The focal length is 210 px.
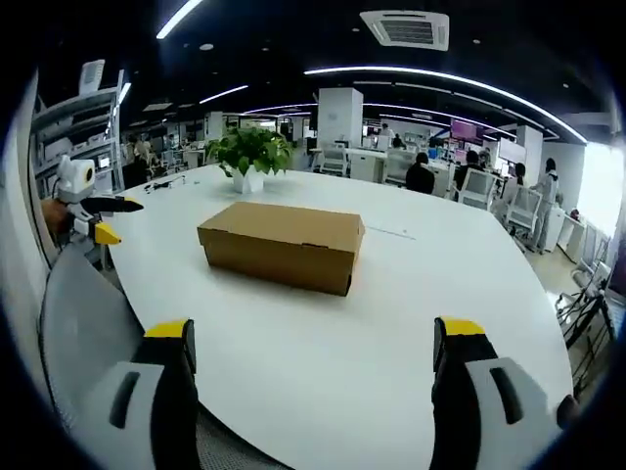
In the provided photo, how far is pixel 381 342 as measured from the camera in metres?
0.25

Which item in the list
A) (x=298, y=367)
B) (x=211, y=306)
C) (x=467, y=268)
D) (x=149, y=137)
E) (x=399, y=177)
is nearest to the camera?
(x=298, y=367)

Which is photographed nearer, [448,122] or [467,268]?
[467,268]

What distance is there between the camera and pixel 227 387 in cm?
17.7

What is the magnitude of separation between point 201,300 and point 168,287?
0.291 feet

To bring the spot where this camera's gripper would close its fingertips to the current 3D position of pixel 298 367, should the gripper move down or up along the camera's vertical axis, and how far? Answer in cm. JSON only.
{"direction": "down", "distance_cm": 11.3}

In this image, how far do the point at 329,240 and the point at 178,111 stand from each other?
24.307 feet

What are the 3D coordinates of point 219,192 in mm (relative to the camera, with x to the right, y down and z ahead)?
(-448, -187, 902)

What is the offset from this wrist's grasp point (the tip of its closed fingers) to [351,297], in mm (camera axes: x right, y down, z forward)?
(54, 56, 207)

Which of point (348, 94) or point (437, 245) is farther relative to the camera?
point (348, 94)

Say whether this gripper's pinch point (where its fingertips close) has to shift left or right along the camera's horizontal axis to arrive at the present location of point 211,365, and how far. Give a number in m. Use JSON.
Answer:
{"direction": "left", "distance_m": 0.142}

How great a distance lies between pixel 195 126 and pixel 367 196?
23.042 feet

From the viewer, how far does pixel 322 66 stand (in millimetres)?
3382

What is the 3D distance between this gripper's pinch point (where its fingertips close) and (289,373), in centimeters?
14.7

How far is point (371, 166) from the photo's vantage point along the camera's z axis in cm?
304.5

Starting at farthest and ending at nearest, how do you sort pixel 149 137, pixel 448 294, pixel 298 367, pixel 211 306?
pixel 149 137
pixel 448 294
pixel 211 306
pixel 298 367

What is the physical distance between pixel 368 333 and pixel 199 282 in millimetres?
314

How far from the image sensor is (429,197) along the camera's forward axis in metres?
0.95

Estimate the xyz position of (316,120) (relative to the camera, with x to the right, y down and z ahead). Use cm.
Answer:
(8.6, -327.6, 549.8)

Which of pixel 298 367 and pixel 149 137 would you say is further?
pixel 149 137

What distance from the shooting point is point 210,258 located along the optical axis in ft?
1.27

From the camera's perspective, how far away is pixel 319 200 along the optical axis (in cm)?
79.6

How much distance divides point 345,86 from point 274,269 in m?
6.03

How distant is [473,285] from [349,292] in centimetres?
28.7

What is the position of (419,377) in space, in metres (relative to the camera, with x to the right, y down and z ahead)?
(0.135, 0.186, 0.188)

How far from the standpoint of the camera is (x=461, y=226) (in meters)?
0.62

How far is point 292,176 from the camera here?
120.9cm
